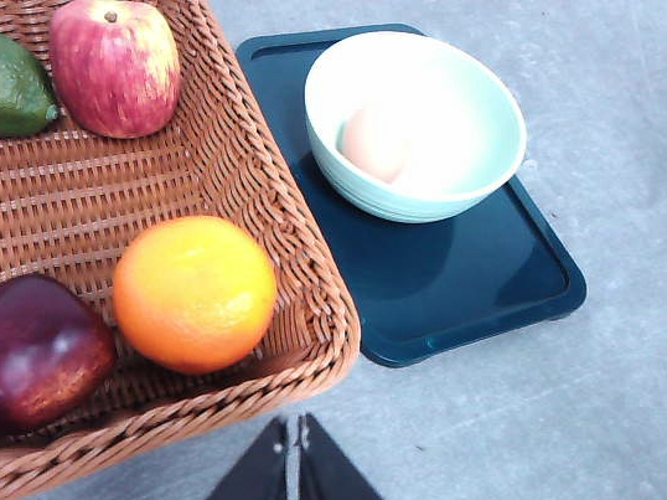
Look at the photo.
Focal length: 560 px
- lens-to-orange distance: 24.3 cm
- the orange aperture needed: 7.3 cm
